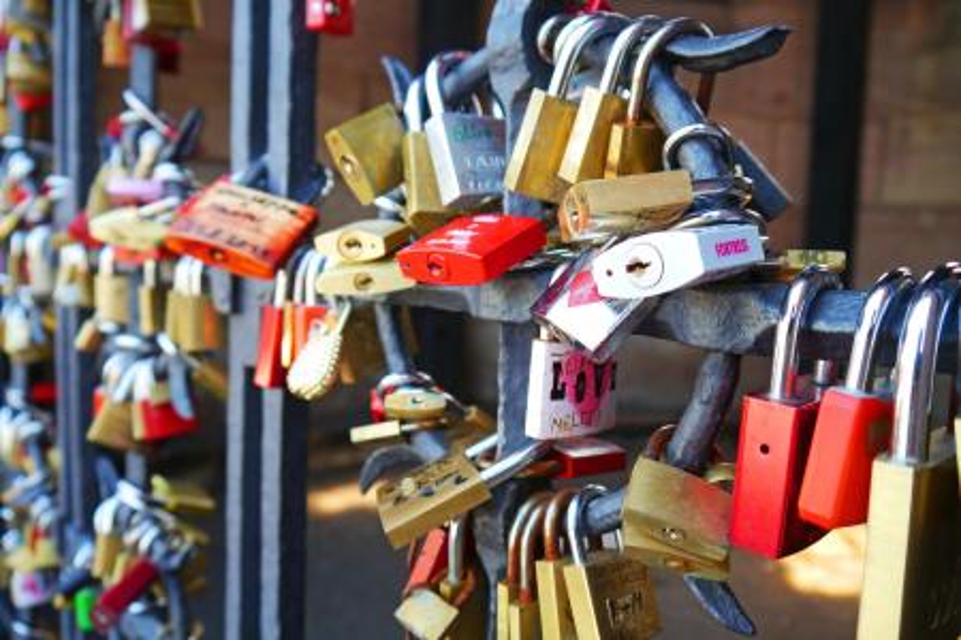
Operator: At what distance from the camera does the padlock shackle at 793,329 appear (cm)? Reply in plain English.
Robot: 37 cm, roughly.
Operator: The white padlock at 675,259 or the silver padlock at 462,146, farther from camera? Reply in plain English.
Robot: I think the silver padlock.
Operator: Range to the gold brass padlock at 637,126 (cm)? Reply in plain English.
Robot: Maybe 42 cm.
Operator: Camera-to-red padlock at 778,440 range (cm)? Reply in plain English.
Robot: I'd estimate 37 cm.
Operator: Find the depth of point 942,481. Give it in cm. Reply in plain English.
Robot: 34 cm from the camera.
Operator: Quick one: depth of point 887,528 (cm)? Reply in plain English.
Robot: Roughly 34 cm from the viewpoint.
